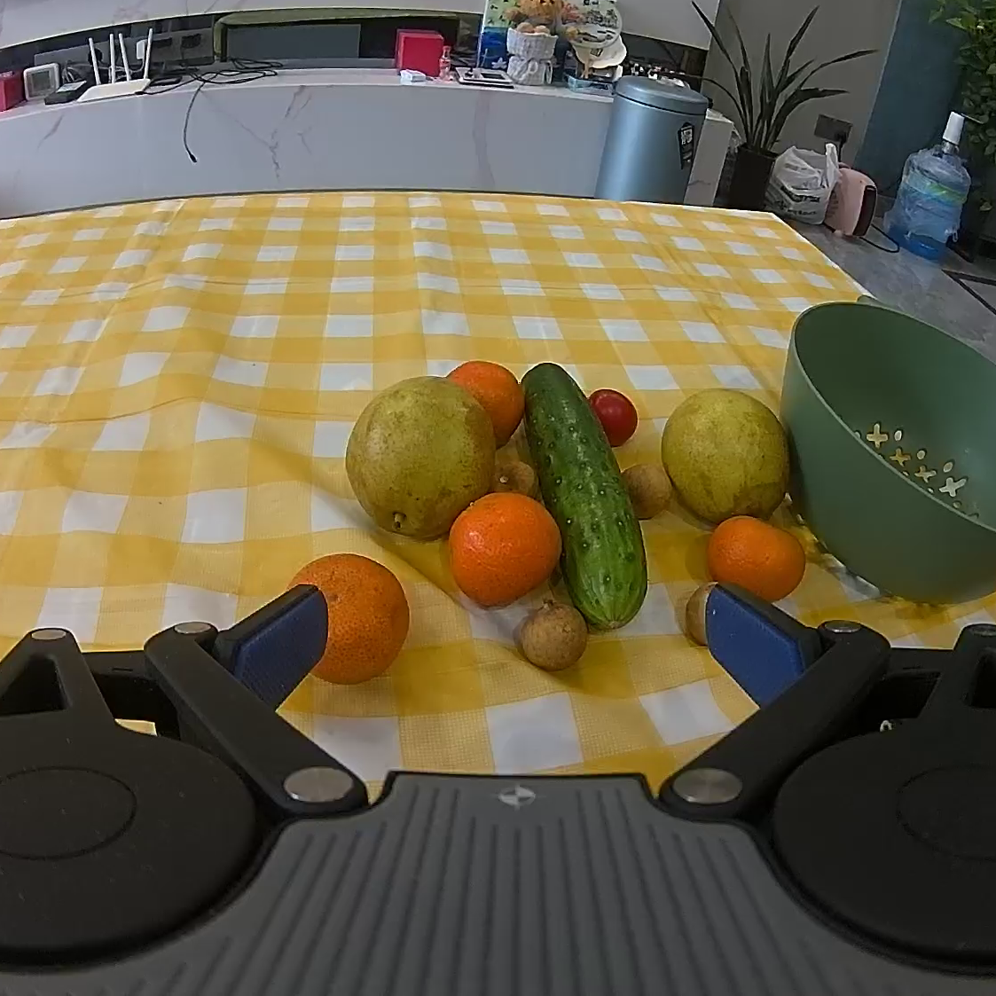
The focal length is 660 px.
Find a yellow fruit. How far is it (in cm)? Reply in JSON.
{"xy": [722, 445], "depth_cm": 28.3}
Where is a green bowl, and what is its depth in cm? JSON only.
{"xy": [934, 473], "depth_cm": 36.3}
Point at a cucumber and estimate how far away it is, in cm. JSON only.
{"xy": [579, 477], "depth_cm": 27.4}
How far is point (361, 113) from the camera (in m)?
1.506
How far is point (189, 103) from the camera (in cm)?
135.9
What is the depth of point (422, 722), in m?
0.212
